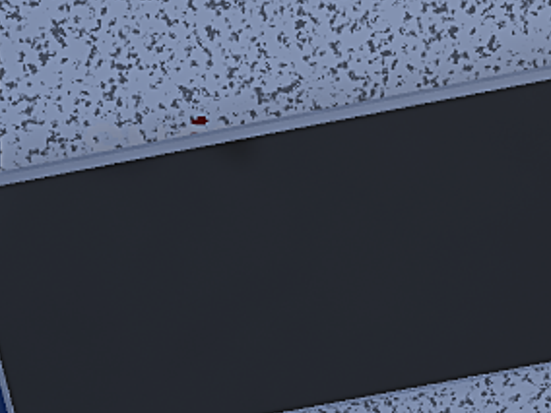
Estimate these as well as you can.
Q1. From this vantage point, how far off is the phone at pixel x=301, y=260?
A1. From where the picture was taken, the phone at pixel x=301, y=260 is about 22.7cm away.

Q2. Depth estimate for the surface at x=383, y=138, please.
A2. The distance from the camera to the surface at x=383, y=138 is 22.2cm.

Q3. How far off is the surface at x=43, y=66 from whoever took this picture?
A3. Seen from the camera, the surface at x=43, y=66 lies at a depth of 21.1cm.

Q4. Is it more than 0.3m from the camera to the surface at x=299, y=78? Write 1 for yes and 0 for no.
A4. 0

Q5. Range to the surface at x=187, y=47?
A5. The surface at x=187, y=47 sits 21.6cm from the camera.

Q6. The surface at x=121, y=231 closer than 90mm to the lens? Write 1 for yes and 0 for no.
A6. 0

